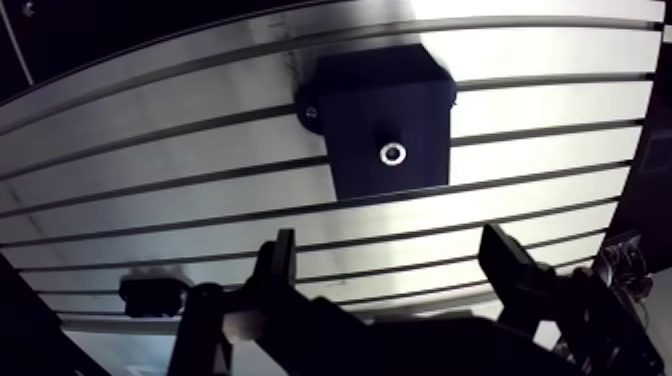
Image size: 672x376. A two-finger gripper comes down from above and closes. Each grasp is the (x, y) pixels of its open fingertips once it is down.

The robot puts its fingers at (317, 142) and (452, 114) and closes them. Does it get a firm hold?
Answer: Yes

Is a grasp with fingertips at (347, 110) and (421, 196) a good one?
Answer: No

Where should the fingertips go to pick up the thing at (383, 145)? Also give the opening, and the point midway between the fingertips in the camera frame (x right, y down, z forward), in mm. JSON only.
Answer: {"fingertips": [[314, 136], [453, 117]], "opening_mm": 90, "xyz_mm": [40, -41, 236]}

